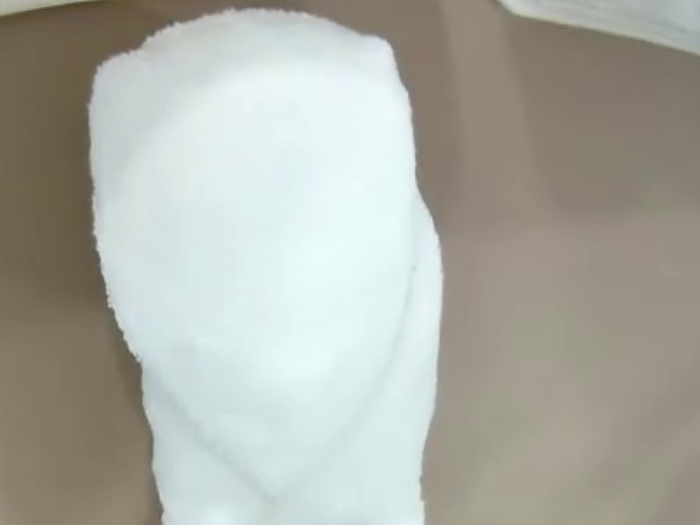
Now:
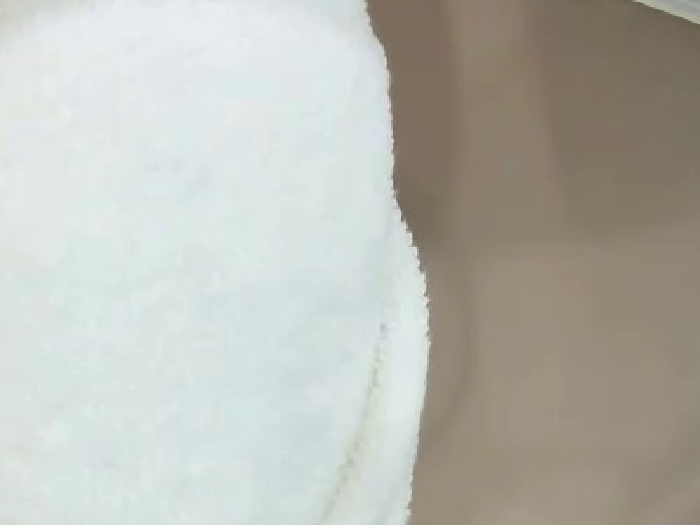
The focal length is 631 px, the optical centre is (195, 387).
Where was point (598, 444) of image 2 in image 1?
[586, 394]
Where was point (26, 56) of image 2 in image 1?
[213, 93]
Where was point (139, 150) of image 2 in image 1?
[278, 148]
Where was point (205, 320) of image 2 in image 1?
[313, 243]
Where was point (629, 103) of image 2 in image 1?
[596, 116]
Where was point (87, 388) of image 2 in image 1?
[247, 281]
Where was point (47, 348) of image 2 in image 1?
[224, 258]
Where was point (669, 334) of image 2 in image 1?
[643, 304]
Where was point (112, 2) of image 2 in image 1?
[260, 66]
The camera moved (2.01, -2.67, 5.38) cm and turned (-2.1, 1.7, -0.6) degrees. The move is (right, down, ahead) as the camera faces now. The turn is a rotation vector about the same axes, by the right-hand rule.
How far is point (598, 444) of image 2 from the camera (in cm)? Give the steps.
Same point in image 1: (586, 394)
Lens distortion: too large to triangulate
Estimated depth ~ 21.1 cm
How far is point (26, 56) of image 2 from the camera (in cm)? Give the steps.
Same point in image 1: (213, 93)
Lens distortion: too large to triangulate
Estimated depth ~ 6.3 cm
